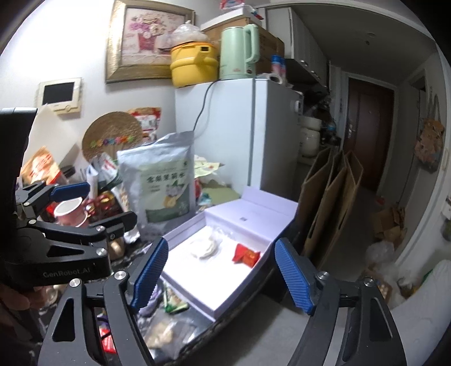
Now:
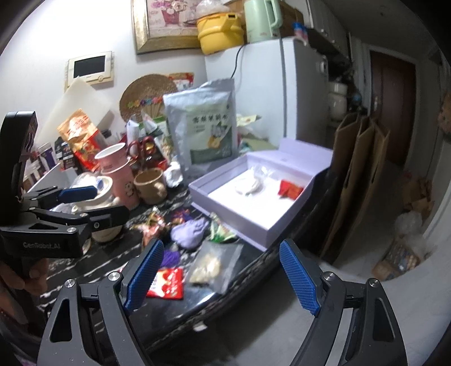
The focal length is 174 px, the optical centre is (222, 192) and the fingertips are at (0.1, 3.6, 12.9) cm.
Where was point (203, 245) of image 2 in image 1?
[157, 312]
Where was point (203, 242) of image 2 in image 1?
[157, 309]
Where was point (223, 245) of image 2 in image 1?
[175, 315]
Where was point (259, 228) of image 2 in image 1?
[206, 307]
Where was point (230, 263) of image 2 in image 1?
[181, 334]
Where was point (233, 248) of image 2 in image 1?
[184, 320]
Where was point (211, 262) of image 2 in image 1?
[164, 331]
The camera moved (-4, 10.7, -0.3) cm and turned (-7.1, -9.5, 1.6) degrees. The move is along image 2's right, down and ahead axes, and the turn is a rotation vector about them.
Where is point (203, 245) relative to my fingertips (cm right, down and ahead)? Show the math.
Match in image 1: (157, 312)
Lens distortion: too large to triangulate
Depth by eye ~ 30.6 cm
Right of the camera ~ -3.3 cm
Down from the camera ~ 9.8 cm
From the fingertips = (right, down, depth) - fingertips = (-3.3, 9.8, 30.6) - (0.1, 3.6, 12.9) = (-3.4, 6.2, 17.7) cm
Between the fingers? no
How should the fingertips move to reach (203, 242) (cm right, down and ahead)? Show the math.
Match in image 1: (157, 309)
Lens distortion: too large to triangulate
Depth by eye ~ 31.6 cm
Right of the camera ~ -3.5 cm
Down from the camera ~ 9.5 cm
From the fingertips = (right, down, depth) - fingertips = (-3.5, 9.5, 31.6) - (0.1, 3.6, 12.9) = (-3.6, 5.9, 18.7) cm
Between the fingers? no
